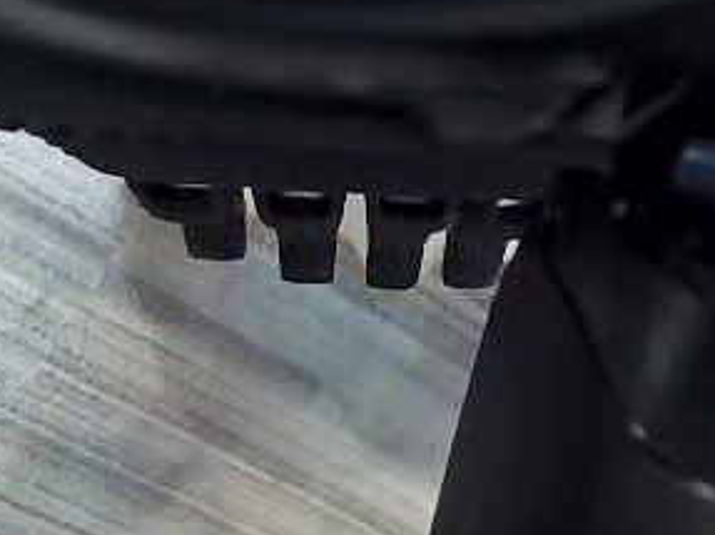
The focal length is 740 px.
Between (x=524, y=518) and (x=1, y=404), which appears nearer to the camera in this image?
(x=524, y=518)

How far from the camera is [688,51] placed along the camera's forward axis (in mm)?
51

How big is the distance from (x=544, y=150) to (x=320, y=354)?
1.888 feet

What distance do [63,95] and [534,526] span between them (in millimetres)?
50

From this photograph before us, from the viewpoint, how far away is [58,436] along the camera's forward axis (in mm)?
564

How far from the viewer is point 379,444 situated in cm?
63.5

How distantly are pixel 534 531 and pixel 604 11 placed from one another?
36 mm

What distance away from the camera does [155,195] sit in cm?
11.8

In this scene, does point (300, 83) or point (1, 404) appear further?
point (1, 404)

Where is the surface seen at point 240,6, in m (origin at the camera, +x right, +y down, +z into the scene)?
(-0.008, -0.018, 0.053)

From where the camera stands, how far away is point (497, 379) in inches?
2.51

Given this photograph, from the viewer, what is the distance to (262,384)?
0.613 metres

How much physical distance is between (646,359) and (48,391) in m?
0.584

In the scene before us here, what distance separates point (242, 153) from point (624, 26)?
3.5 cm

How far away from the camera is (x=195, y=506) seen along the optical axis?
0.589m

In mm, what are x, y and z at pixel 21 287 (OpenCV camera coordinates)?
(-253, 16, 566)

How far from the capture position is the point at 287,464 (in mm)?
612

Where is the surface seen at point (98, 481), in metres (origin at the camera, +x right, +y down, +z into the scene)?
(-0.201, 0.167, 0.570)

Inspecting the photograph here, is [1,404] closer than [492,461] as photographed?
No

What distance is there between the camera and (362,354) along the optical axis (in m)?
0.638

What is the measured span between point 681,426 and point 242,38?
0.040 m
